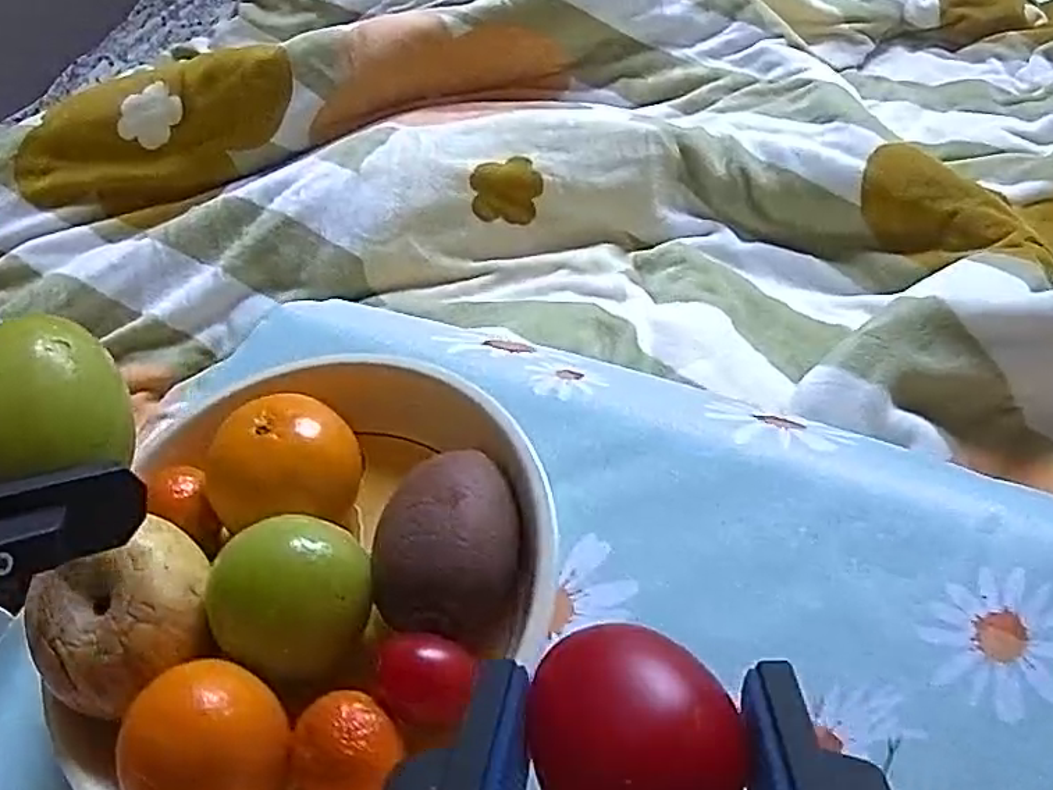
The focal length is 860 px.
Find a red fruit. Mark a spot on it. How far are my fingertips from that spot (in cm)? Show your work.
Where the fingertips would meet: pixel (635, 709), depth ≈ 12.9 cm
Red fruit: pixel (637, 744), depth ≈ 10.8 cm
Ahead = object depth - fingertip depth = 10.8 - 12.9 = -2.1 cm
Right of the fingertips ≈ 0.0 cm
Down from the fingertips ≈ -0.1 cm
Total distance = √(ahead² + right² + down²) = √((-2.1)² + 0.0² + (-0.1)²) = 2.1 cm
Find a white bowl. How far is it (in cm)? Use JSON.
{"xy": [405, 412], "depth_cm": 32.0}
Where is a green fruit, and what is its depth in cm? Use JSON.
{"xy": [27, 399], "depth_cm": 14.3}
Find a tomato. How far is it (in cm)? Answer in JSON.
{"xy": [420, 676], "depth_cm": 23.8}
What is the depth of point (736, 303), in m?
0.602
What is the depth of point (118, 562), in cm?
23.7
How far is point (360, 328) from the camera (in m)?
0.393
